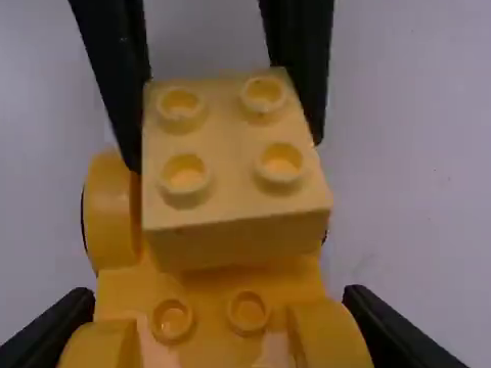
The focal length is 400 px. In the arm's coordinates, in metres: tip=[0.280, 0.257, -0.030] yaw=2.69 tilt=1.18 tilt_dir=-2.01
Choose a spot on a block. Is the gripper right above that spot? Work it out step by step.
Block: at (234, 169)
Where the gripper would land: (223, 310)
Gap right in the image ~ 0.004 m
Gap up in the image ~ 0.010 m
Image right, in the arm's axes = (cos(yaw), sin(yaw)) = (cos(2.69), sin(2.69)) = (-0.900, 0.436)
Image up, in the arm's axes = (-sin(yaw), cos(yaw)) = (-0.436, -0.900)
Move = gap right * image right + gap up * image up = 0.004 * (-0.900, 0.436) + 0.010 * (-0.436, -0.900) = (-0.008, -0.007) m
New position = tip + move = (0.280, 0.257) + (-0.008, -0.007) = (0.272, 0.250) m
Length of the move = sqrt((-0.008)**2 + (-0.007)**2) = 0.011 m
Lined up (within 0.02 m)? 0.011 < 0.02, so yes
